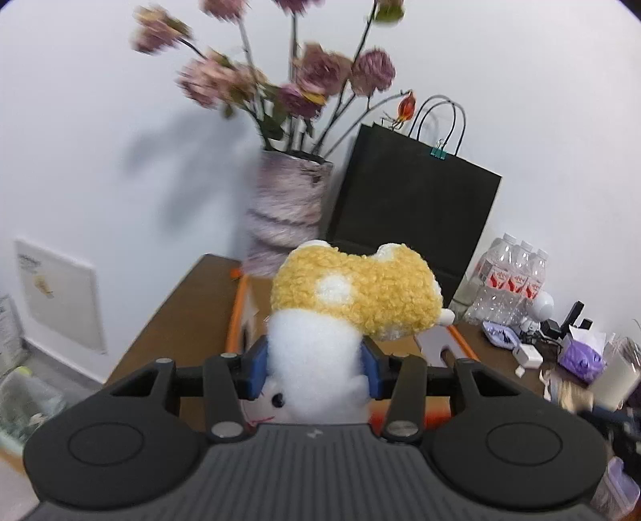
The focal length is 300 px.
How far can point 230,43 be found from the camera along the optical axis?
435 mm

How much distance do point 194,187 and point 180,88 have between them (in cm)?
21.6

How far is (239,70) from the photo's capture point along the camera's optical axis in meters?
0.350

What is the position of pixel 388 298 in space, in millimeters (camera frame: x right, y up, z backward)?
(36, -15, -147)

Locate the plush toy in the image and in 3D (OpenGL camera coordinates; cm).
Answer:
[353,305], at (1.7, -1.7, -14.2)

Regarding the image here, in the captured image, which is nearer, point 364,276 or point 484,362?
point 364,276

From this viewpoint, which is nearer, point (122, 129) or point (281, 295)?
point (281, 295)

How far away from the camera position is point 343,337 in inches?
5.29

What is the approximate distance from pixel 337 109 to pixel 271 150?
0.400 feet

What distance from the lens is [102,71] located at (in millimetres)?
437

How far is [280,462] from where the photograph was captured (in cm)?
4.9

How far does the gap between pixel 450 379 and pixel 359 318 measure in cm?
5.8

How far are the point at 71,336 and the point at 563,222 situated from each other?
5.006ft

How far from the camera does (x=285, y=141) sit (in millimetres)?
428

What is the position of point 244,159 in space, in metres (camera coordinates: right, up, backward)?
(-0.140, 0.211, -0.542)

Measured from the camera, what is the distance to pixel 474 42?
414 millimetres

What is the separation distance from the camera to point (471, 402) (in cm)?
6.6

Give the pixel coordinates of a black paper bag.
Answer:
[413, 208]

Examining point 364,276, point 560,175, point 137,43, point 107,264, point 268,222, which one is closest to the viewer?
point 364,276
